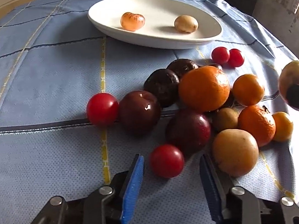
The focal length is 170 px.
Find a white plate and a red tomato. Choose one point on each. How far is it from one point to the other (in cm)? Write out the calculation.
White plate: pixel (108, 18), depth ≈ 26.8 cm
Red tomato: pixel (167, 160), depth ≈ 12.2 cm
Gap in the image plane ≈ 25.1 cm
Depth gap = 26.8 - 12.2 = 14.6 cm
Total distance = √(gap in the image plane² + depth gap²) = √(25.1² + 14.6²) = 29.0 cm
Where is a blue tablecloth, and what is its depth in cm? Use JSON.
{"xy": [44, 68], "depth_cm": 17.9}
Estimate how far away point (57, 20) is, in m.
0.266
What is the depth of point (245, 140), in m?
0.135
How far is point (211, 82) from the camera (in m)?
0.134
